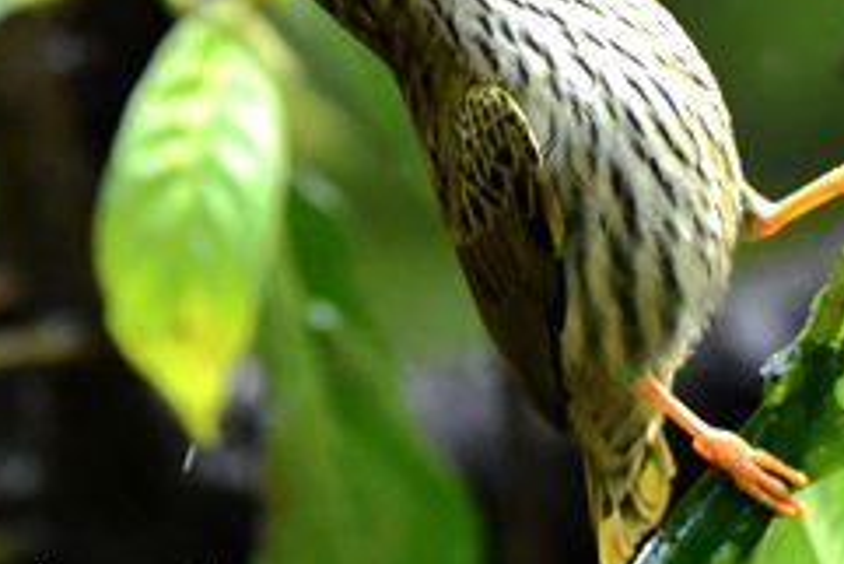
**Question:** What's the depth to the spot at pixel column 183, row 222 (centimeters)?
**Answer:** About 75 cm.

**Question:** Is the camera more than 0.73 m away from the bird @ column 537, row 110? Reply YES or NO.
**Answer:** NO.

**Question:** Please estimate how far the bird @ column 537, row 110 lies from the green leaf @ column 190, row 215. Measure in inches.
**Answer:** About 7 in.

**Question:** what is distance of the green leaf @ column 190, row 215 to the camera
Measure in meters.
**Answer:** About 0.75 m.

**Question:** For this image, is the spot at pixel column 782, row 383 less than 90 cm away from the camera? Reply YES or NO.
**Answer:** YES.

